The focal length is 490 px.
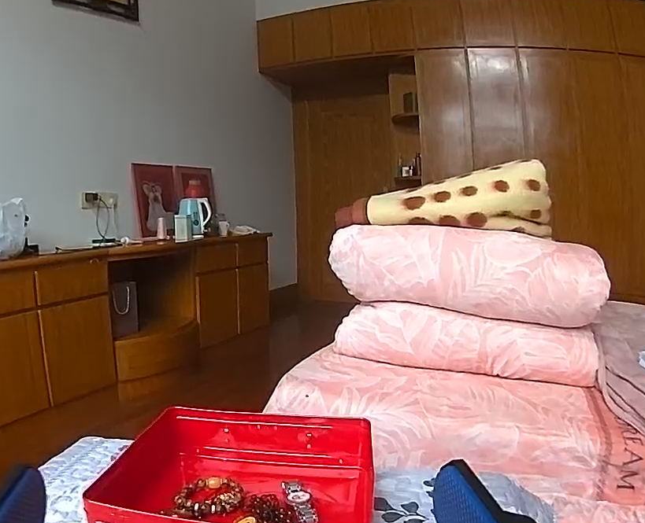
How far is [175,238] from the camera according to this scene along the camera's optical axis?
2.489 metres

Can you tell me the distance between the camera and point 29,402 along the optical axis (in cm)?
153.5

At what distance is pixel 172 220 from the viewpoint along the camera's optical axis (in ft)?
8.283

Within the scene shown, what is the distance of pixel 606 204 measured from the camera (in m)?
2.989

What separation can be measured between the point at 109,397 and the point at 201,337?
76.5 cm

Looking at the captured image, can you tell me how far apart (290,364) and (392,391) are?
1587 mm

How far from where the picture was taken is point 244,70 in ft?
12.294

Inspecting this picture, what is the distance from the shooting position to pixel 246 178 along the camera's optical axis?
378.4 centimetres

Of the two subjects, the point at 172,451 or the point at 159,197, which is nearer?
the point at 172,451

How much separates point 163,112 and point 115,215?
2.666 ft

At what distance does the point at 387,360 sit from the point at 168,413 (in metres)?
0.647

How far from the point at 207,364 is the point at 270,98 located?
8.645 ft

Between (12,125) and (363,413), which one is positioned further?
(12,125)

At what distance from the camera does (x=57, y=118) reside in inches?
84.47

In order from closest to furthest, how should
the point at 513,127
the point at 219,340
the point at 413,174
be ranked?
the point at 219,340 → the point at 513,127 → the point at 413,174

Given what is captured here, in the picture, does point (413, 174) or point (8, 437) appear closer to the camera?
point (8, 437)

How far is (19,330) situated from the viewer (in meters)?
1.509

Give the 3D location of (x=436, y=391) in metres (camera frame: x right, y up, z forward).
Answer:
(0.241, -0.259, 0.956)

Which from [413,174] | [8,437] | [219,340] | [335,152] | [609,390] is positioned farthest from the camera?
[335,152]

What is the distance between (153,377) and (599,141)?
3224mm

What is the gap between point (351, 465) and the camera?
0.539m

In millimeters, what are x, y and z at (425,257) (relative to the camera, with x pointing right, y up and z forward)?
(226, 12, 1046)

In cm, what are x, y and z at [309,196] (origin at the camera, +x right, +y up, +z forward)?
(-10.7, 60.3, 446.1)
